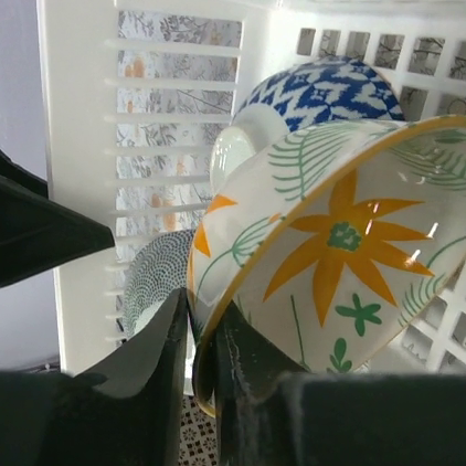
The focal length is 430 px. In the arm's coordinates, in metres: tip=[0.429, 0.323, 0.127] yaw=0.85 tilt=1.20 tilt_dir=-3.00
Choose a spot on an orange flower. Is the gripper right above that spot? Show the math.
Orange flower: pixel (349, 237)
Where the gripper would land: (336, 267)
Error right in the image ≈ -0.001 m
Error up in the image ≈ 0.012 m
Image right, in the arm's axes = (cos(yaw), sin(yaw)) = (cos(0.85), sin(0.85)) = (0.660, 0.751)
Image up, in the arm's axes = (-sin(yaw), cos(yaw)) = (-0.751, 0.660)
Move = error right × image right + error up × image up = -0.001 × (0.660, 0.751) + 0.012 × (-0.751, 0.660) = (-0.010, 0.007) m
Goal = tip + move = (0.429, 0.323) + (-0.010, 0.007) = (0.419, 0.330) m
Length of the move = √((-0.010)² + 0.007²) = 0.012 m
Lined up (within 0.02 m)? 0.012 < 0.02, so yes
